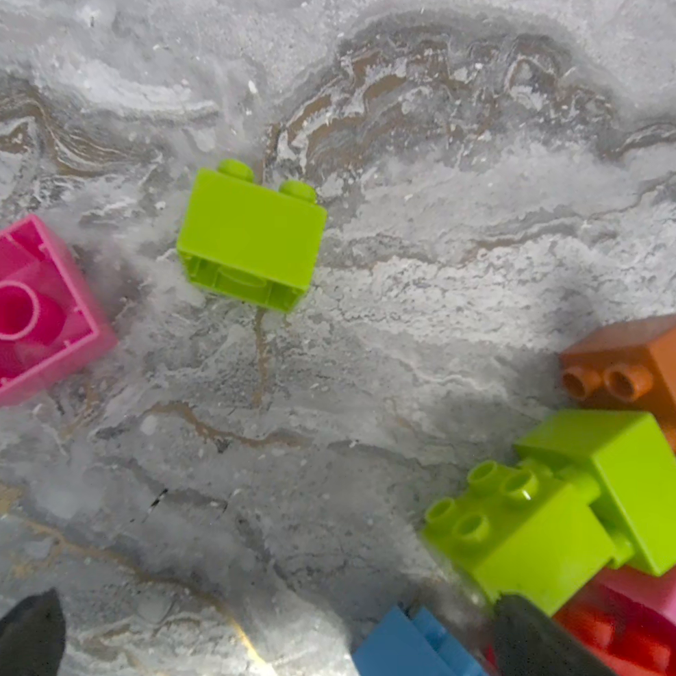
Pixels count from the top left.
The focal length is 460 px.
Relative to the gripper's fingertips, the closer of the lime brick located at [252, 230] and the orange brick located at [653, 364] is the lime brick.
If the robot picked up the pink brick located at [9, 307], it would carry it to the lime brick located at [252, 230] by moving it to the right in the frame.
Gripper direction (vertical, image) to get away from the pink brick located at [9, 307]: down.
